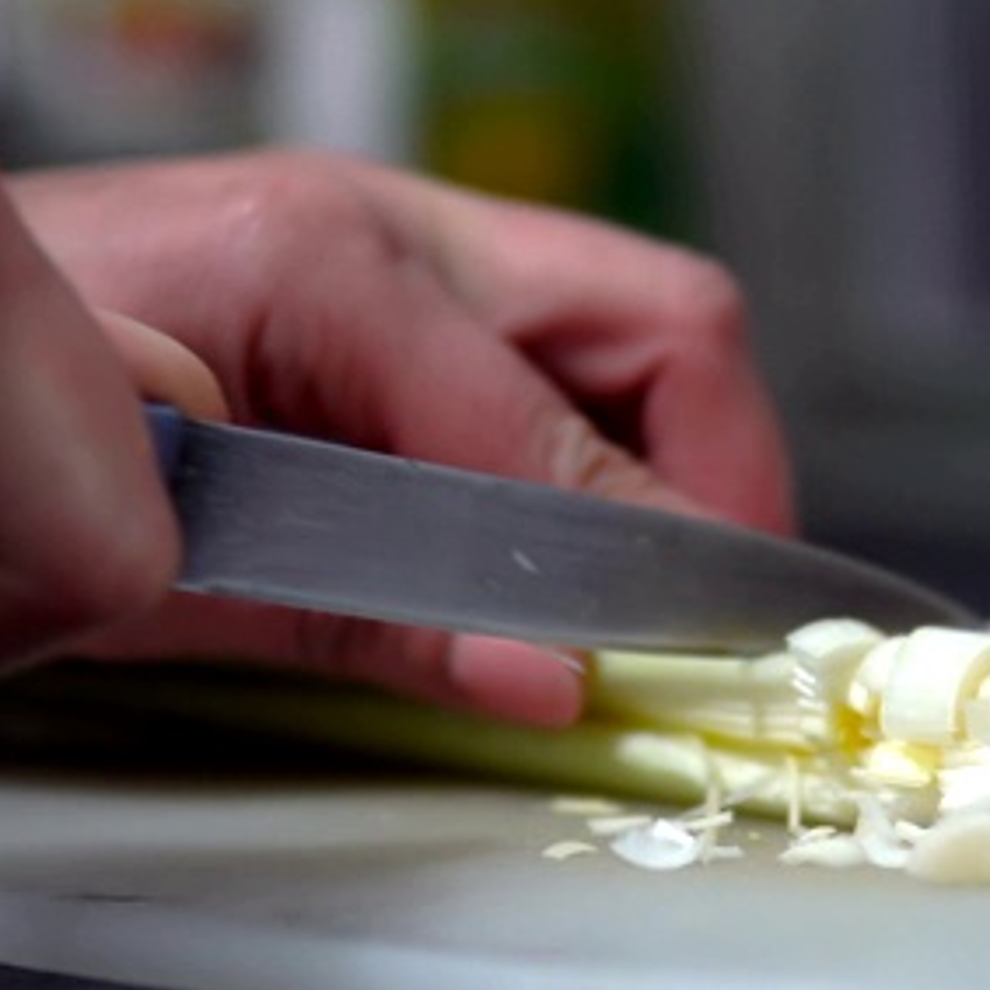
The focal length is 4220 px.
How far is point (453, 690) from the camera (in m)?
0.594
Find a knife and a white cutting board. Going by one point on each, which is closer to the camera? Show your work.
Knife: pixel (498, 554), depth: about 53.7 cm
White cutting board: pixel (592, 925), depth: about 48.0 cm
Comparison: 48.0 < 53.7
Answer: white cutting board
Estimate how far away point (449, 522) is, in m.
0.527
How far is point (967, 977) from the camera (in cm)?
44.8
